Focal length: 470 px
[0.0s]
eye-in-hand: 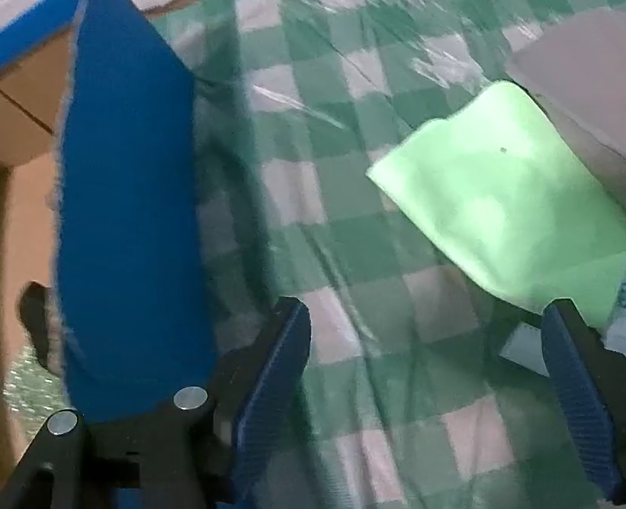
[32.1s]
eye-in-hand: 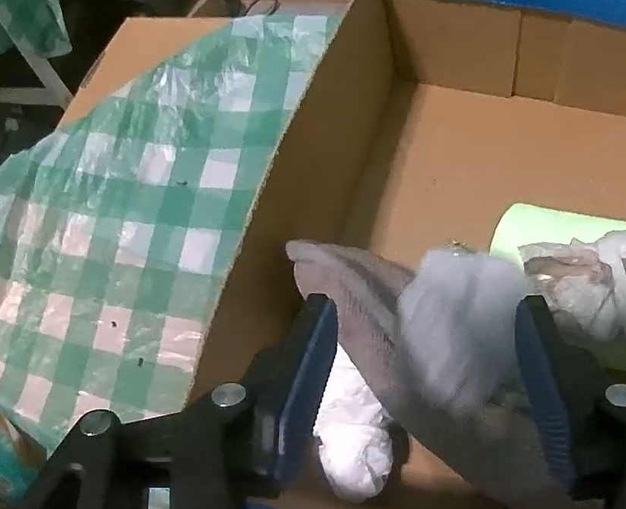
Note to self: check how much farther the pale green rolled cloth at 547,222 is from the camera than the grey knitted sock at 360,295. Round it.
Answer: 3 centimeters
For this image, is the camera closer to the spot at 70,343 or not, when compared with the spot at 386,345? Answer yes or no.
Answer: no
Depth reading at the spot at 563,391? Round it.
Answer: 7 centimeters
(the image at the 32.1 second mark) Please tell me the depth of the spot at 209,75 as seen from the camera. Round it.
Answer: 38 centimeters
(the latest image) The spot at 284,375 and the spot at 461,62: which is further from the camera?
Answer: the spot at 461,62
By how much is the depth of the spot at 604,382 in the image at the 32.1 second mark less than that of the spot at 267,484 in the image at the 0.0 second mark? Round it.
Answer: 13 centimeters
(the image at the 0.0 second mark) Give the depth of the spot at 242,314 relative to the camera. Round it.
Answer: 23 centimeters
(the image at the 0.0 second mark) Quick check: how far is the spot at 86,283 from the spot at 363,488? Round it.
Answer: 14 centimeters
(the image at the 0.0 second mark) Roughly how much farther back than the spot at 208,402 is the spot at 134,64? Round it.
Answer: 13 centimeters
